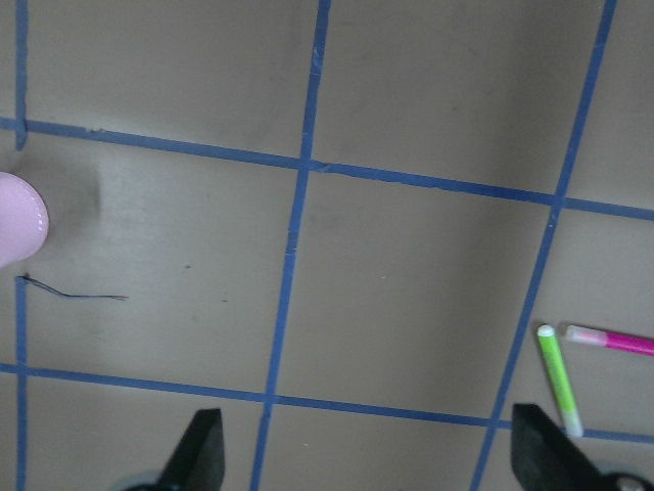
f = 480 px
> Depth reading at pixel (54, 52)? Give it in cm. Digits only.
39.0
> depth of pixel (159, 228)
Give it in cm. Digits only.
43.3
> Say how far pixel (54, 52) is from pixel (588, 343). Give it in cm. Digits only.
55.2
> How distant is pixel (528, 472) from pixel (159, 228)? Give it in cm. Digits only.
37.6
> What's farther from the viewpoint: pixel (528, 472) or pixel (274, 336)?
pixel (274, 336)
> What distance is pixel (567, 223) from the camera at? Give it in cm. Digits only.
43.7
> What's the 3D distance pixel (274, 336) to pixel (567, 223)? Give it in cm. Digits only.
29.5
